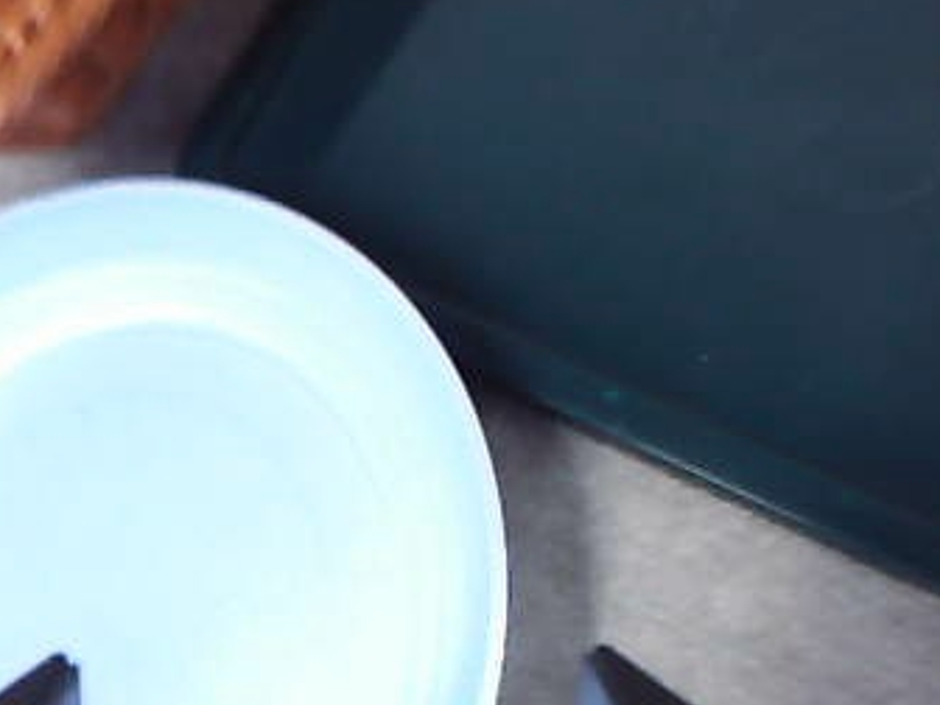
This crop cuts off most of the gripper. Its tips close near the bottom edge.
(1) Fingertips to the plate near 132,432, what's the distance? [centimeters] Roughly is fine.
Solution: 19 centimeters
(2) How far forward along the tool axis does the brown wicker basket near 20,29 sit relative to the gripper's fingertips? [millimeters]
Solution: 189 millimeters
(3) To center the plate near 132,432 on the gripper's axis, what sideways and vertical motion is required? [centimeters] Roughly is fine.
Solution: left: 5 centimeters / down: 5 centimeters
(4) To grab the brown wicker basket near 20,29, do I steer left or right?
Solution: left
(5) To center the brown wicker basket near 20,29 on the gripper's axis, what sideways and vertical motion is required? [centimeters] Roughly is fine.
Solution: left: 7 centimeters / up: 4 centimeters
